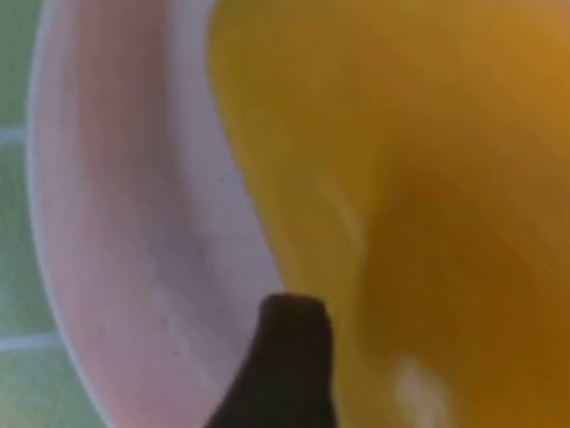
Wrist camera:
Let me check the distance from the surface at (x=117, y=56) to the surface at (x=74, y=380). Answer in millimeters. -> About 65 mm.
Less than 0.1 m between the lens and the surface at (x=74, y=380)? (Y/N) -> N.
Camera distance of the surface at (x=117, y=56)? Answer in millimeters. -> About 173 mm.
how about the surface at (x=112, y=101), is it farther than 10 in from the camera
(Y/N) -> N.
